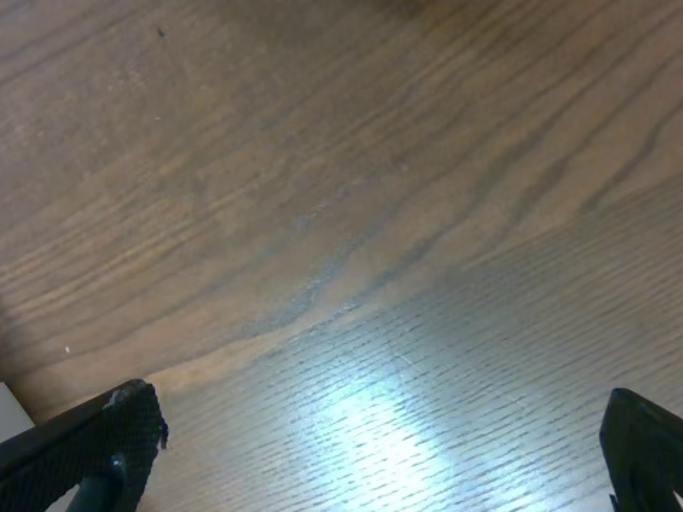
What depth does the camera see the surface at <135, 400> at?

Maybe 9.4 centimeters.

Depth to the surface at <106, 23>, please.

Estimated at 24.1 centimeters.

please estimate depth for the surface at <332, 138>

The surface at <332, 138> sits about 23.5 centimeters away.

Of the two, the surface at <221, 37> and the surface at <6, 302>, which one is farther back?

The surface at <6, 302> is farther.

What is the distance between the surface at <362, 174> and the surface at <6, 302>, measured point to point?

About 21.9 centimeters, straight-line.

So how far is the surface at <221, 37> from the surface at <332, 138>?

~7.4 centimeters

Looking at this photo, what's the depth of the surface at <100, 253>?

Close to 26.5 centimeters.

